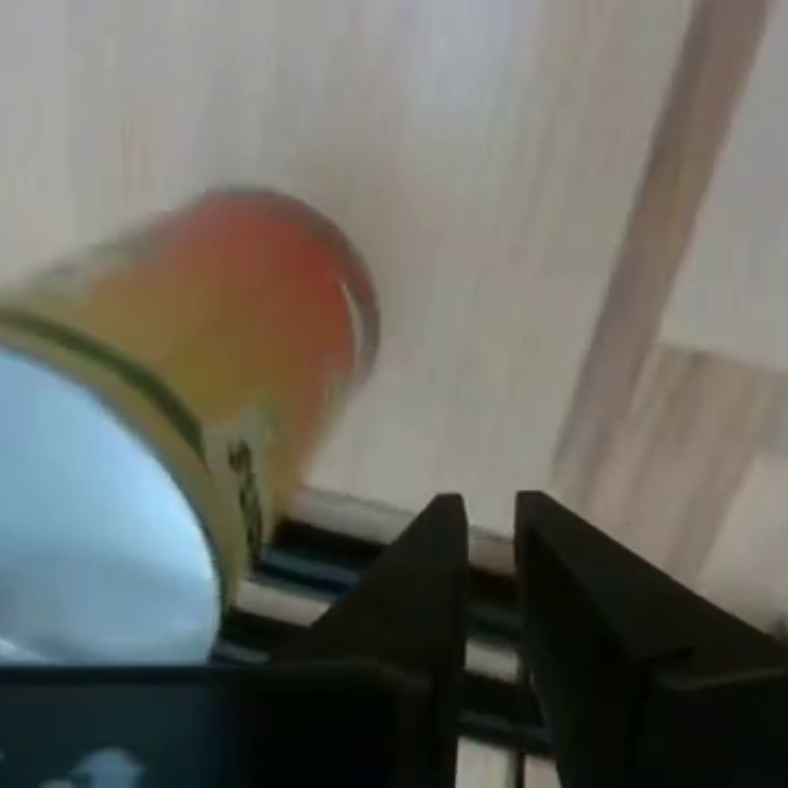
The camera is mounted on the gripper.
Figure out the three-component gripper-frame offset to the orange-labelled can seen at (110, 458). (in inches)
Seen from the gripper's frame, the fingertips reach the orange-labelled can seen at (110, 458) by moving 2.1 inches left, 0.6 inches up and 0.3 inches back.
